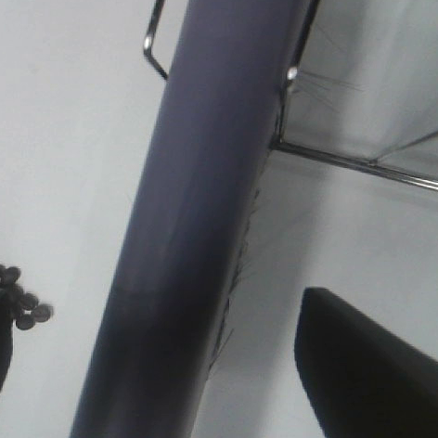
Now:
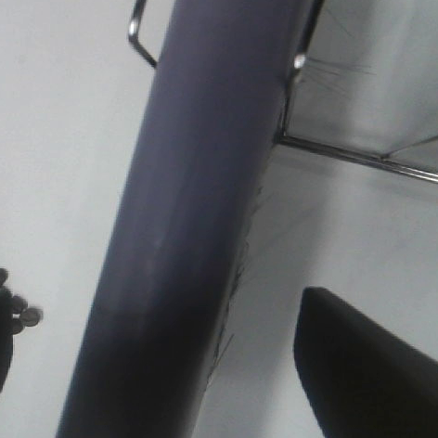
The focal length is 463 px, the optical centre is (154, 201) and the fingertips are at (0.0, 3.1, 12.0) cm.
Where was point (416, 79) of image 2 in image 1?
[401, 90]
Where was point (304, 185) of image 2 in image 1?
[299, 188]
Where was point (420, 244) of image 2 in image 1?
[407, 244]
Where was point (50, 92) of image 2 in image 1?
[62, 98]
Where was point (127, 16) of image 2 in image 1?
[142, 32]
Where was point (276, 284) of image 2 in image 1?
[274, 283]
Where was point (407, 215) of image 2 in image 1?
[395, 217]
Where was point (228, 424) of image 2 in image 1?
[229, 417]
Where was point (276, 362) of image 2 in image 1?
[275, 359]
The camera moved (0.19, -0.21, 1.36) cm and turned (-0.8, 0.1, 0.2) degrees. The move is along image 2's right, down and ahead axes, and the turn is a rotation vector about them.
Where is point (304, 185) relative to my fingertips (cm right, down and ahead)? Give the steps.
In image 1: (299, 188)
Lens distortion: small
With the camera's turn undone = (299, 188) rotated by (0.8, -0.1, -0.2) degrees = (298, 181)
Disparity in x = 298 − 304 = -6 px, too small to triangulate
Estimated depth ≈ 18.8 cm
Right of the camera = (x − centre x) × depth ÷ focal length = (304 − 154) × 18.8 ÷ 463 = 6.1 cm
Down from the camera = (y − centre y) × depth ÷ focal length = (185 − 201) × 18.8 ÷ 463 = -0.6 cm
Offset = (right, down, depth) − fingertips = (6.1, -0.6, 18.8) − (0.0, 3.1, 12.0) = (6.1, -3.7, 6.8) cm
Would closing now pinch that exact spot? no
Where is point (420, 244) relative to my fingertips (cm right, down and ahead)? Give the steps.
In image 1: (407, 244)
Lens distortion: small
With the camera's turn undone = (407, 244) rotated by (0.8, -0.1, -0.2) degrees = (406, 237)
Disparity in x = 406 − 420 = -14 px
Pixels from centre = 406 − 154 = 252 px
Depth = (focal length × move right − pixels from centre × move ahead) ÷ disparity = (463 × 0.19 − 252 × 1.36) ÷ (-14) = (87.97 − 342.72) ÷ (-14) = -254.75 ÷ (-14) = 18.2 cm
Right of the camera ≈ 10.3 cm
Down from the camera ≈ 1.7 cm
Offset = (right, down, depth) − fingertips = (10.3, 1.7, 18.2) − (0.0, 3.1, 12.0) = (10.3, -1.4, 6.2) cm
Would closing now pinch that exact spot? no
